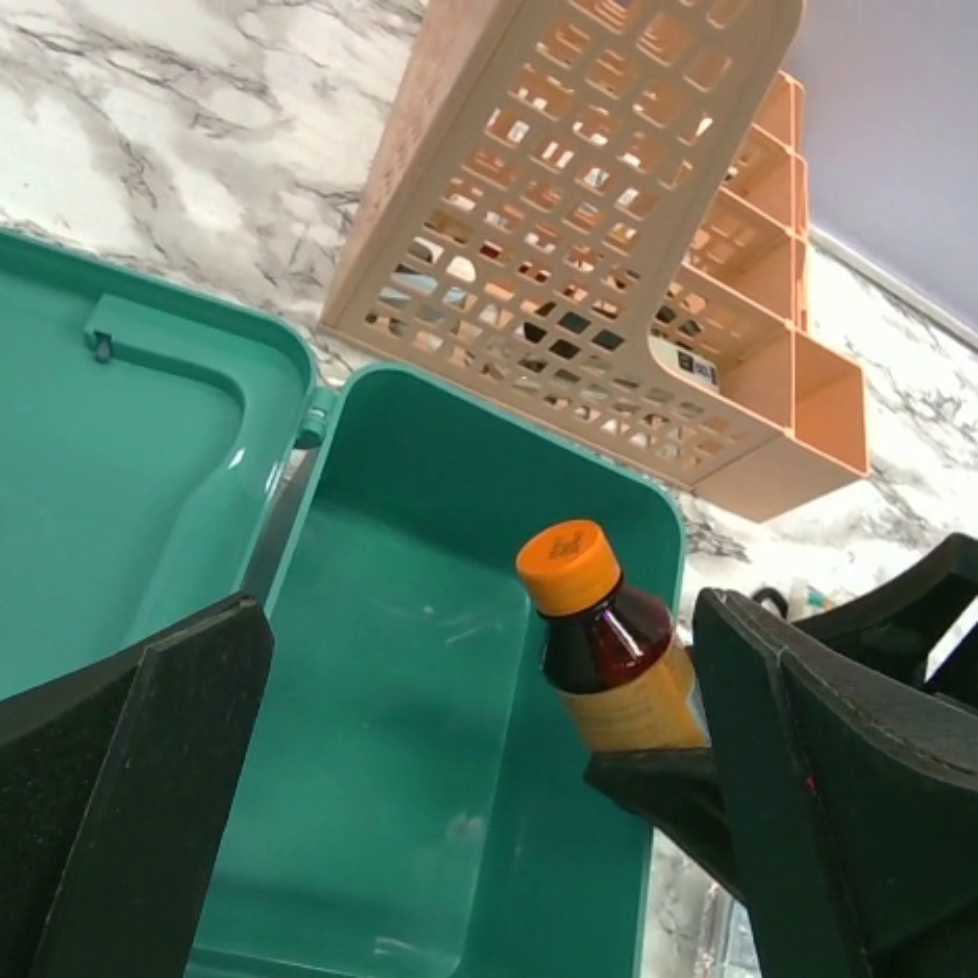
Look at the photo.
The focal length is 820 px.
Query: Sideways distance, fingertips to the orange cap at (569, 569)?
a: 2.2 cm to the right
b: 2.2 cm to the left
Result: a
Query: The lid at (69, 494): left or right of the hand?
a: right
b: left
Result: b
Query: How far are you from the glossy amber bottle at (616, 660)? Measure from the fingertips.
a: 4.8 cm
b: 1.0 cm
c: 2.2 cm
d: 10.5 cm
Result: d
Query: How far must the jaws travel forward to reach the level of the lid at (69, 494)?
a: 10.6 cm
b: 7.5 cm
c: 15.0 cm
d: 21.2 cm
Result: a
Query: how far is the orange cap at (569, 569) in front of gripper along the direction its pointing
a: 5.7 cm
b: 3.4 cm
Result: a
